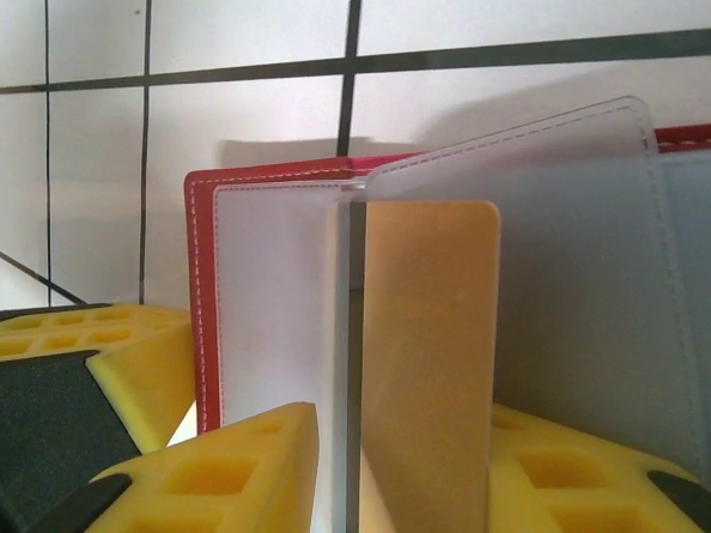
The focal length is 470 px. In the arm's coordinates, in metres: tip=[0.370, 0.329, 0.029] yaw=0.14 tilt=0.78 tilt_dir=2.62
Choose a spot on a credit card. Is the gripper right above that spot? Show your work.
Credit card: at (426, 353)
Spot straight below the gripper: (385, 425)
Error right in the picture ~ 0.018 m
Error up in the picture ~ 0.019 m
Picture right, in the arm's axes = (cos(yaw), sin(yaw)) = (cos(0.14), sin(0.14)) = (0.990, 0.140)
Picture up, in the arm's axes = (-sin(yaw), cos(yaw)) = (-0.140, 0.990)
Move = error right * picture right + error up * picture up = 0.018 * (0.990, 0.140) + 0.019 * (-0.140, 0.990) = (0.015, 0.021) m
Target = tip + move = (0.370, 0.329) + (0.015, 0.021) = (0.385, 0.350) m
Distance to move = sqrt(0.015**2 + 0.021**2) = 0.026 m
Lined up (within 0.02 m)? 0.026 >= 0.02, so no
